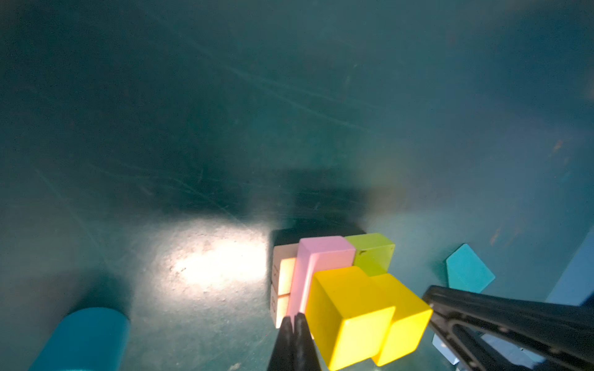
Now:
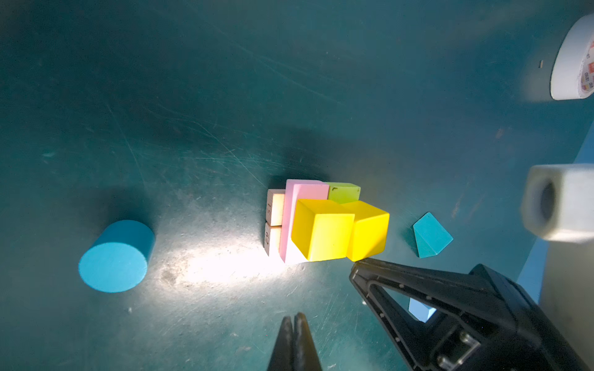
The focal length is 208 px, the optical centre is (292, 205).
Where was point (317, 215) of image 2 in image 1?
[346, 321]
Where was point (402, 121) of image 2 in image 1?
[444, 145]
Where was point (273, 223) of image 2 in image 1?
[280, 290]
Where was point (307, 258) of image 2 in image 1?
[328, 366]
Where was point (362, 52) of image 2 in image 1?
[401, 61]
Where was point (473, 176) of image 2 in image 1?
[520, 198]
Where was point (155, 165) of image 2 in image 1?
[119, 238]
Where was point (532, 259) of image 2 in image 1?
[569, 275]
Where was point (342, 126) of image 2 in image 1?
[370, 160]
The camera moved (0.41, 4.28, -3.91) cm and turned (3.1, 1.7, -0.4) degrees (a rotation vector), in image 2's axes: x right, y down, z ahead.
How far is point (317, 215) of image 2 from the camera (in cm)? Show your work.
Same point in image 1: (346, 321)
Lens distortion: small, but non-square pixels can throw off triangulation
Depth by eye ≈ 12.5 cm
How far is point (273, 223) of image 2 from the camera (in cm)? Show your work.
Same point in image 1: (280, 290)
Lens distortion: small, but non-square pixels can throw off triangulation
Depth by eye ≈ 16.4 cm
